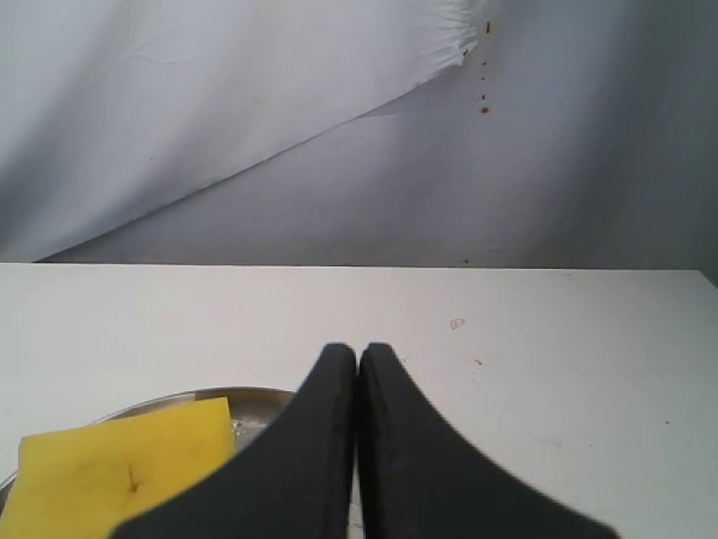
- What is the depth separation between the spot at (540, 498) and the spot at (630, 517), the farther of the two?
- 32.0 centimeters
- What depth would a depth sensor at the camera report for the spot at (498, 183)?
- 91.1 centimeters
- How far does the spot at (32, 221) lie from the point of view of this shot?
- 87.4 centimeters
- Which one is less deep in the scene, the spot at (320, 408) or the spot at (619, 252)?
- the spot at (320, 408)
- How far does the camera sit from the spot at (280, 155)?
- 86.2 centimeters
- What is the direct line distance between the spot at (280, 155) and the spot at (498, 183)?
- 33.2 centimeters
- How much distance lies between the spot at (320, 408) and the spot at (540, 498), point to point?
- 3.4 centimeters
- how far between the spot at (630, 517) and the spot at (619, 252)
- 64.2 centimeters
